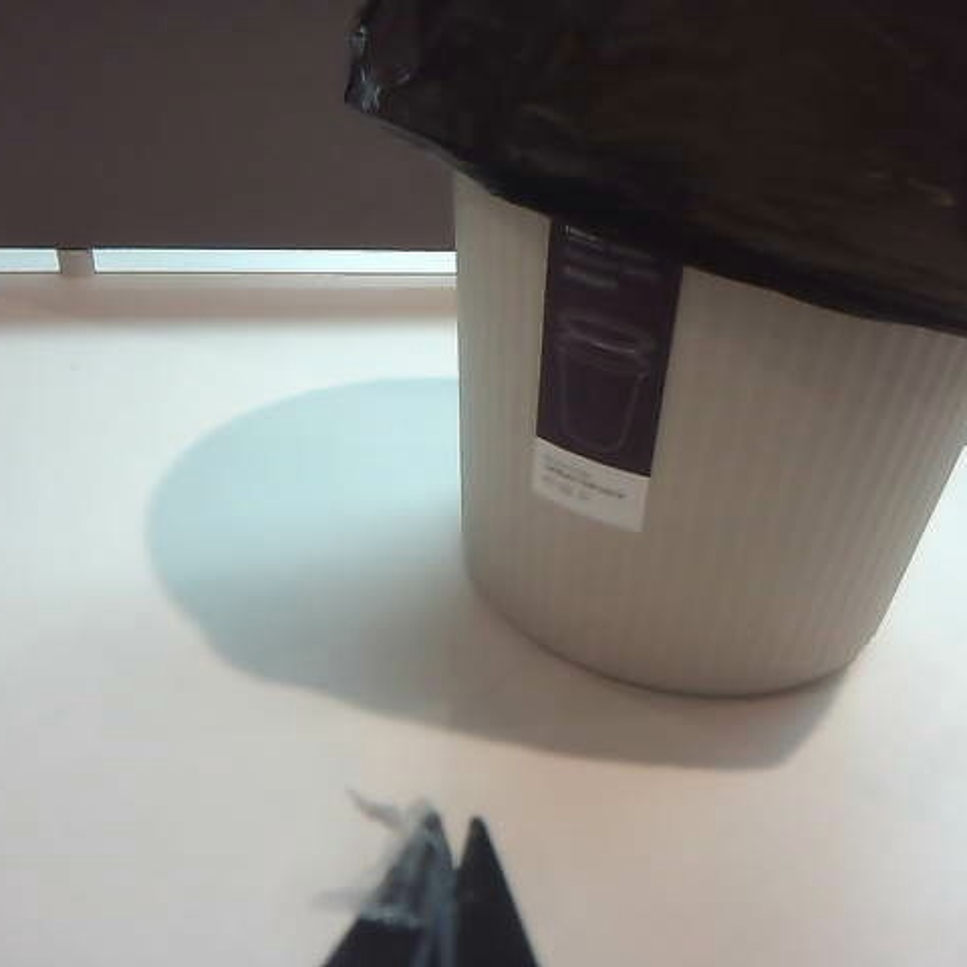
Relative to the gripper, how far over to the left or right is the black garbage bag near 935,162? A rough figure will do.
Looks like 10 centimeters to the right.
Along the approach vector, what's the offset from the TCP to the black garbage bag near 935,162? A rough figure will do.
16 centimeters in the pointing direction.
In the picture from the camera on the wrist, what's the up/down difference between the black garbage bag near 935,162 and the gripper's direction line? A rough figure will do.
Offset is 4 centimeters up.
